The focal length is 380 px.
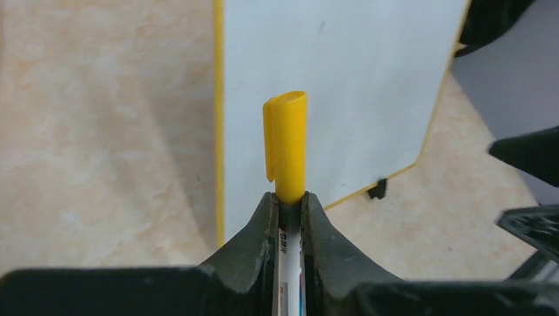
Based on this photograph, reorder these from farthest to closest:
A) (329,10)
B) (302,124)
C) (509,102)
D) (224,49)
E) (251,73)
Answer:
1. (509,102)
2. (329,10)
3. (251,73)
4. (224,49)
5. (302,124)

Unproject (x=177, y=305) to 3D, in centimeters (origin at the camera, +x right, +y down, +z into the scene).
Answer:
(-1.0, 1.5, 3.8)

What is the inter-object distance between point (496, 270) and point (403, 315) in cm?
66.5

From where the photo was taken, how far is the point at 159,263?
1.266ft

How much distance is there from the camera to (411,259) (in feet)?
1.718

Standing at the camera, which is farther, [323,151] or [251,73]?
[323,151]

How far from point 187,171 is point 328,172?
0.530 feet

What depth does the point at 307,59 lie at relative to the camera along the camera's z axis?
329 mm

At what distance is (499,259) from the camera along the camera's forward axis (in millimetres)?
599

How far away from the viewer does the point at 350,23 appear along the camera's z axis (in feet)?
1.123

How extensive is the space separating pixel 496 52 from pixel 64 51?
75.9cm

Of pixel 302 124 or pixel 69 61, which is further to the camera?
pixel 69 61

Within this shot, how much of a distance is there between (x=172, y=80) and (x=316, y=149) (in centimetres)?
21.5

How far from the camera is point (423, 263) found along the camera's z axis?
530 millimetres

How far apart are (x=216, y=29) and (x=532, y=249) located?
66.7 cm

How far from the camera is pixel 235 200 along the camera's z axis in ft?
1.166

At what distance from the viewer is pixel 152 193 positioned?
413mm

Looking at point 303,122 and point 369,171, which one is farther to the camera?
point 369,171

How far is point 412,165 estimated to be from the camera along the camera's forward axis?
0.564m

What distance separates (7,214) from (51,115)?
4.37 inches

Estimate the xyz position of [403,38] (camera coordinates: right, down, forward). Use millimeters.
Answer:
(135, -130, 405)

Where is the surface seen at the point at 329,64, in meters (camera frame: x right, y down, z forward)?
(0.047, -0.088, 0.351)

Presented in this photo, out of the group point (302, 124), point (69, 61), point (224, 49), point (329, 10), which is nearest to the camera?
point (302, 124)
